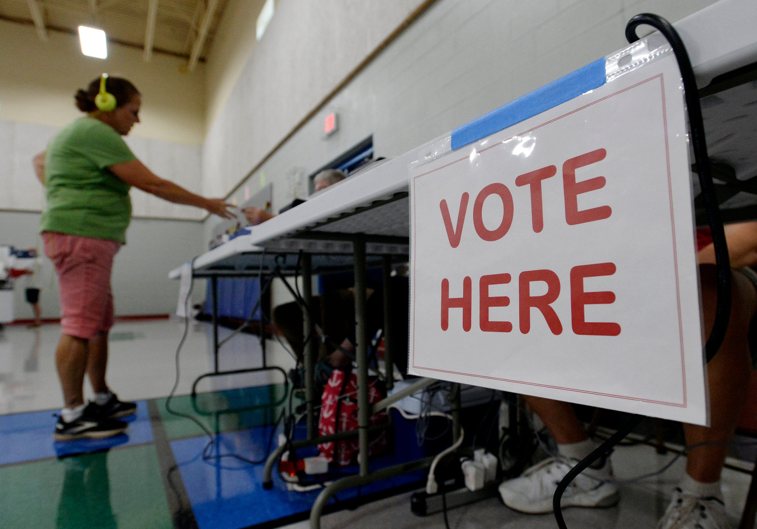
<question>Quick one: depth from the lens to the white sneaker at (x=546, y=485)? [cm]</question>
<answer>88.8</answer>
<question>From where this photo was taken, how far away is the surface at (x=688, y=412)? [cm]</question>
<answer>37.5</answer>
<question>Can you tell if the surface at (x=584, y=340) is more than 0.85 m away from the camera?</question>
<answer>No.</answer>
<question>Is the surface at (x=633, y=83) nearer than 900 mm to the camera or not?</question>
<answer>Yes.</answer>
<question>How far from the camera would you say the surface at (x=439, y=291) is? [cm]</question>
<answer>51.1</answer>
